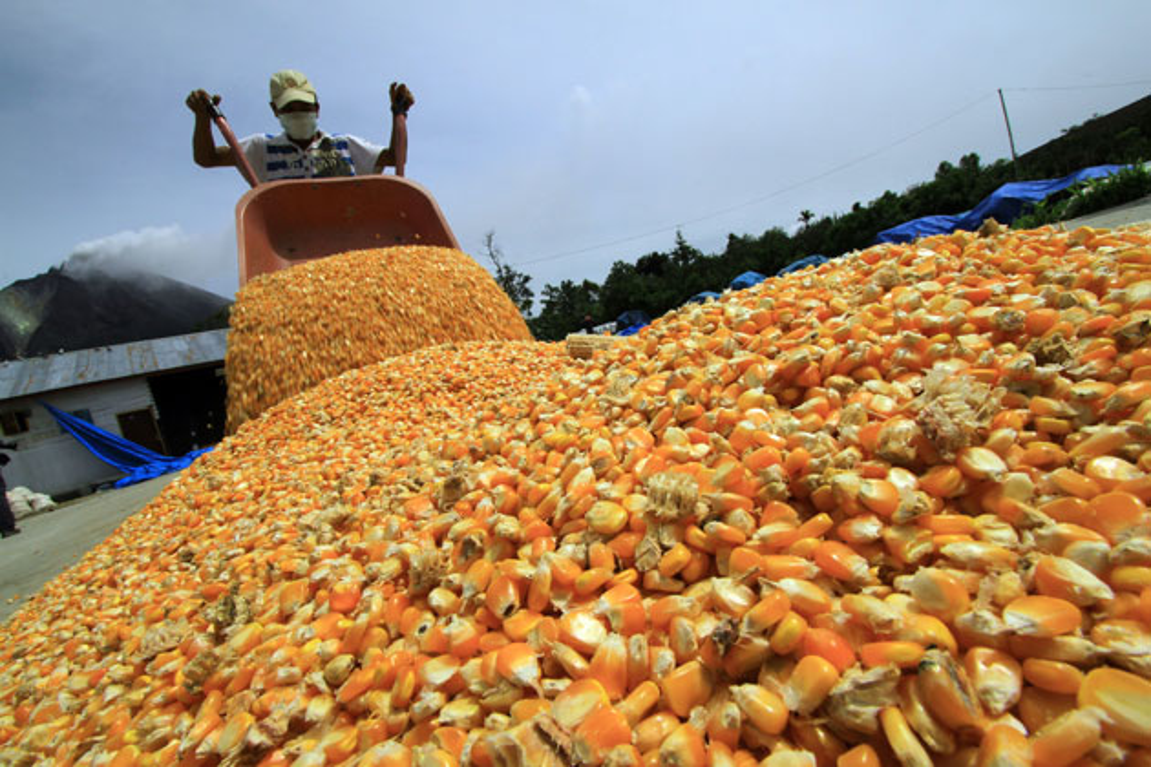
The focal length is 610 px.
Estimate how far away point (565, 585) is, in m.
0.735
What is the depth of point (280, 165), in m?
2.328
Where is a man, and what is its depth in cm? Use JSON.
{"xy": [302, 136], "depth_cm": 230.7}
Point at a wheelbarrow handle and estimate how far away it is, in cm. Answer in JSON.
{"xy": [232, 145], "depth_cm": 215.7}
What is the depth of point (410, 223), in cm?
235.7
